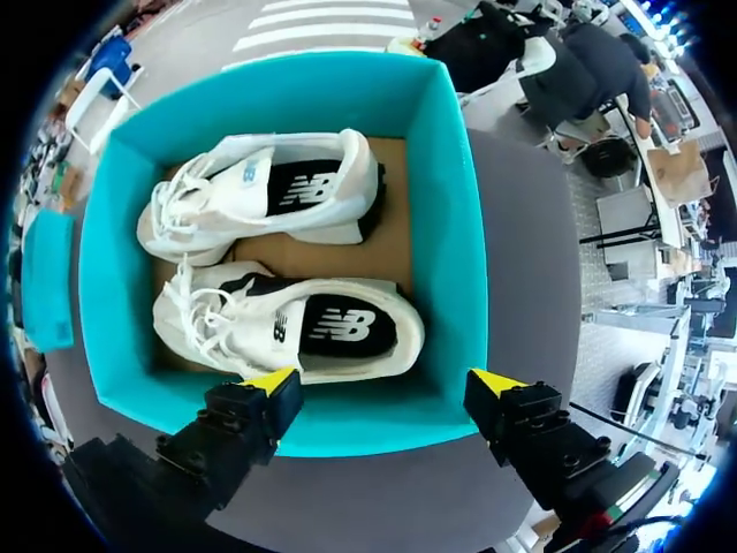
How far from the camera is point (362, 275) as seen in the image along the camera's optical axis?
10.36 inches

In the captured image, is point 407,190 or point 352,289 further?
point 407,190

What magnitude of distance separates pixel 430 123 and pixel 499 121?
1.50 meters

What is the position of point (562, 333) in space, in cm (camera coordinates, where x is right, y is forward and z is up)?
(29.4, 31.6, -8.3)

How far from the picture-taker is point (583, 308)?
127.2 centimetres

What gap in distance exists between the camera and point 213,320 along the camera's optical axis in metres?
0.16

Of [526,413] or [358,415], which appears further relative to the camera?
[358,415]

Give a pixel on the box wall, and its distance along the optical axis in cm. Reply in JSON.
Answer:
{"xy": [456, 230], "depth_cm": 16.5}

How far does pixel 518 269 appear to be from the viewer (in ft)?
0.99

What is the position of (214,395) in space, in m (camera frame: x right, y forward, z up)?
(-0.061, 0.065, -0.040)

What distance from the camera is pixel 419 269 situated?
0.812 feet

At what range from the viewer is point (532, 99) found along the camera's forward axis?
0.70 meters

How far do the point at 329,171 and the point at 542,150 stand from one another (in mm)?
378

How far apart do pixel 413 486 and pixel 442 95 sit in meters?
0.48

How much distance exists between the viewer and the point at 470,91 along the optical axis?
635mm

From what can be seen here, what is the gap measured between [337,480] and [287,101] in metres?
0.47

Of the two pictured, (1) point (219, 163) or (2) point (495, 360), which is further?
(2) point (495, 360)

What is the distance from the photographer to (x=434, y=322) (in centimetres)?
21.4
